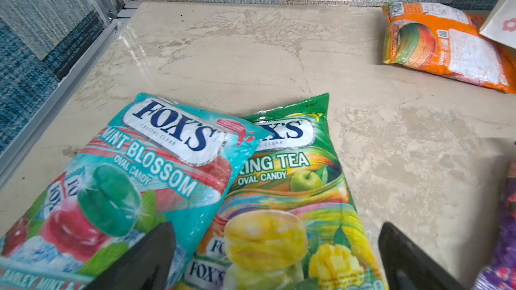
To get the teal packet at pixel (141, 166) out of the picture by the shortest sideways route, do I slide it right or left? -> left
Using column numbers that increase to the right, is the column of the yellow-green packet at pixel (278, 179) the bigger number compared with the teal packet at pixel (141, 166)? -> yes
